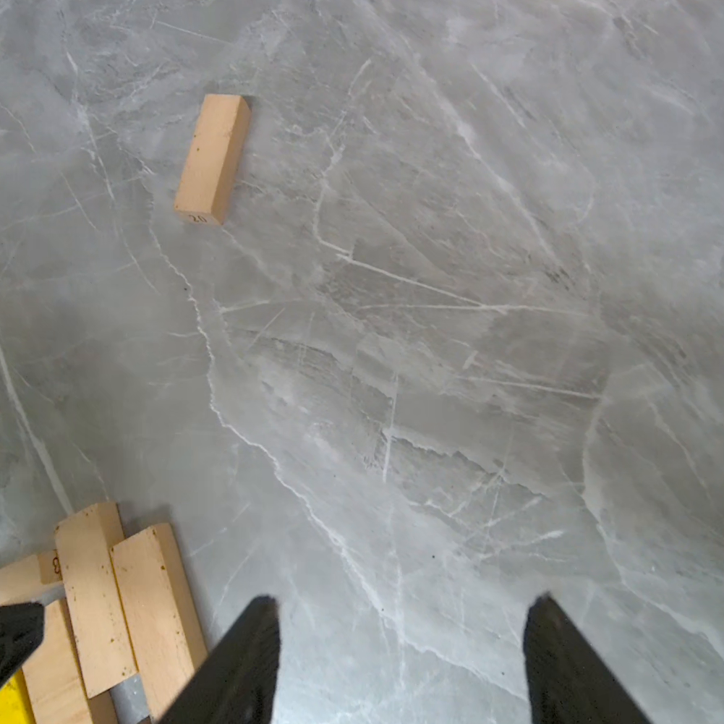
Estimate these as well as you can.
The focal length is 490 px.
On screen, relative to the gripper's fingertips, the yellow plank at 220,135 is higher.
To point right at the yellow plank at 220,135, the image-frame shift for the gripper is up.
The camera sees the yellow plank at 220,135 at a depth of 29 centimeters.
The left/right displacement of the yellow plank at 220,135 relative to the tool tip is 11 centimeters left.
